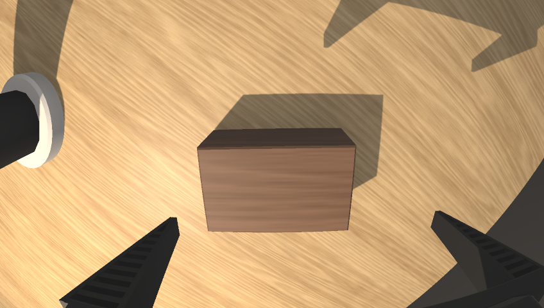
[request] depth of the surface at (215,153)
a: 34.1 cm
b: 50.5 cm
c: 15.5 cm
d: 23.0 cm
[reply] c
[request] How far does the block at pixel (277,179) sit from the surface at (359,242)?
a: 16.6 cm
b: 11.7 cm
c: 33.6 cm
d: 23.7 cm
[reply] b
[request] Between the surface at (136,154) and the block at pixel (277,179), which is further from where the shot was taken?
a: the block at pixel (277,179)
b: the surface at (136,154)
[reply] b
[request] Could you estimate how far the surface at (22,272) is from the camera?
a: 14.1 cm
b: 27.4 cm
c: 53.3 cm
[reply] b
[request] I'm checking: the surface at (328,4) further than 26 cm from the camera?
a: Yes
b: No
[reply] b
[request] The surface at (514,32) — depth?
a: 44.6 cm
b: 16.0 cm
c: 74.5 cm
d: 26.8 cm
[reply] b
